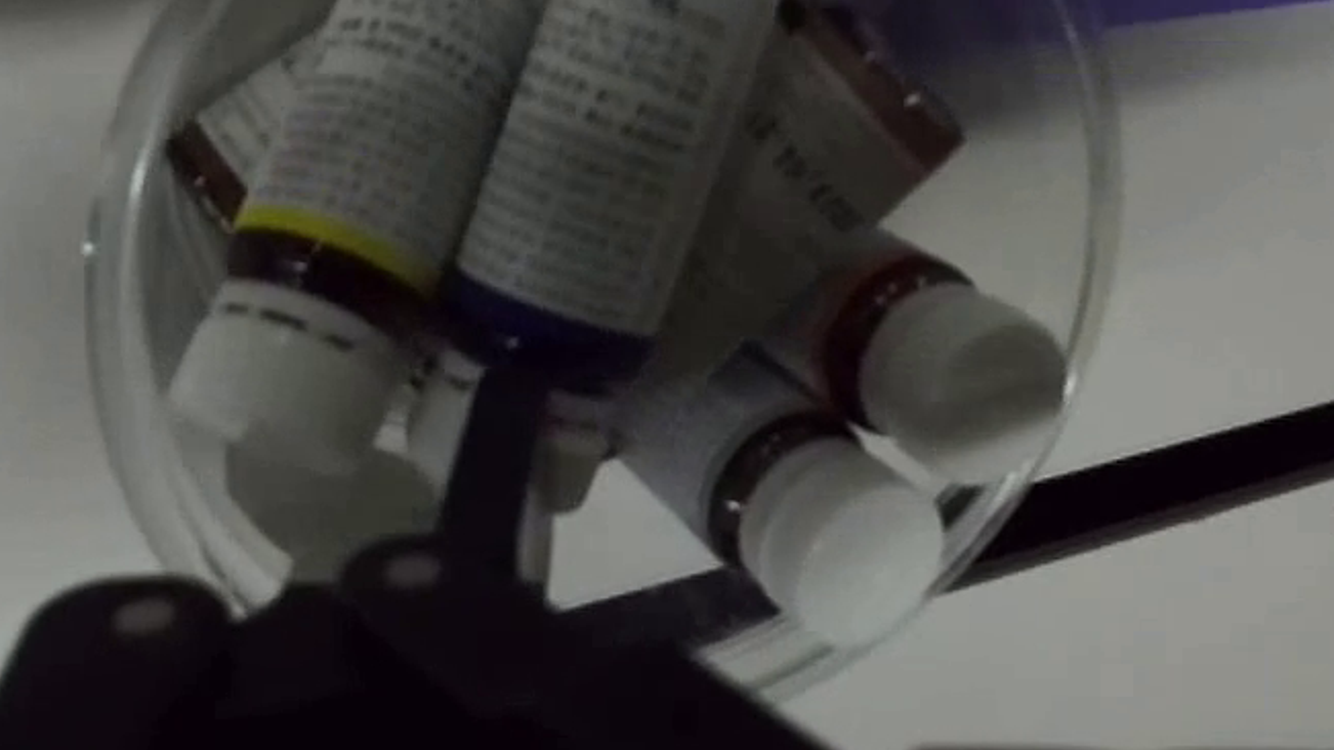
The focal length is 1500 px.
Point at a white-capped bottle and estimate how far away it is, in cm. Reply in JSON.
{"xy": [798, 507], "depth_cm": 17.3}
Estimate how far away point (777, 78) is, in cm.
17.2
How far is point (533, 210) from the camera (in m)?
0.16
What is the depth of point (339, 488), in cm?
15.4
